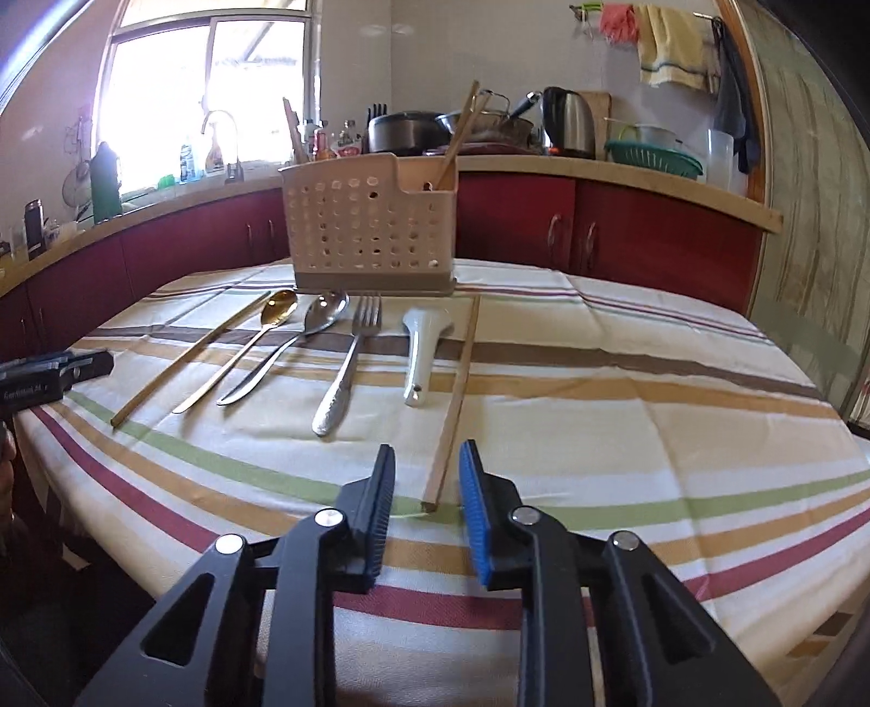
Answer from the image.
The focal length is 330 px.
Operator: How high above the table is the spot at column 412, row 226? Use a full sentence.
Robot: The spot at column 412, row 226 is 7.1 centimeters above the table.
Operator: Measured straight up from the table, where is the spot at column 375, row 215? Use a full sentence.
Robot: The spot at column 375, row 215 is 8.3 centimeters above the table.
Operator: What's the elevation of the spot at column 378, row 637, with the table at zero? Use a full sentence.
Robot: Measured up from the table, the spot at column 378, row 637 is at 0.0 centimeters.
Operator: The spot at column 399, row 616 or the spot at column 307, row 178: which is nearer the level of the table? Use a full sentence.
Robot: The one that's lower is the spot at column 399, row 616.
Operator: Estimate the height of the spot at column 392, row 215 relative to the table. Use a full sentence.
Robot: Relative to the table, the height of the spot at column 392, row 215 is 8.2 centimeters.
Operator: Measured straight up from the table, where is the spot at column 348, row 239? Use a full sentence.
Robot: Measured up from the table, the spot at column 348, row 239 is at 5.9 centimeters.
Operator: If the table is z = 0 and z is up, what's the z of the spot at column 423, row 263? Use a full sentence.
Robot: Measured up from the table, the spot at column 423, row 263 is at 3.3 centimeters.
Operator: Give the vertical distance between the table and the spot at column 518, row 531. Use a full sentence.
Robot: Measured up from the table, the spot at column 518, row 531 is at 4.1 centimeters.
